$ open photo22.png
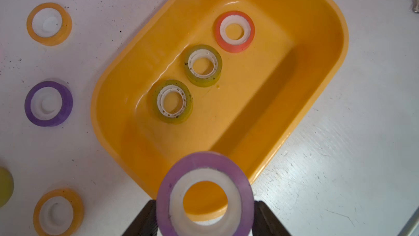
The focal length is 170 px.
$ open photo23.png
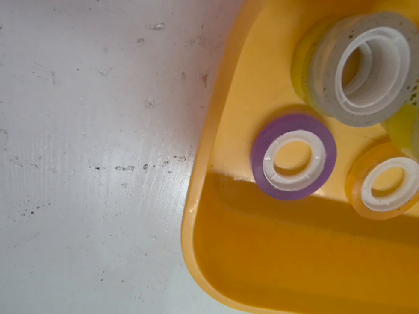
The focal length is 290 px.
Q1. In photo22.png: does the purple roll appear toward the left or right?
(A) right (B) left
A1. B

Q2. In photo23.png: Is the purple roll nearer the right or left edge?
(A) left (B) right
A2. B

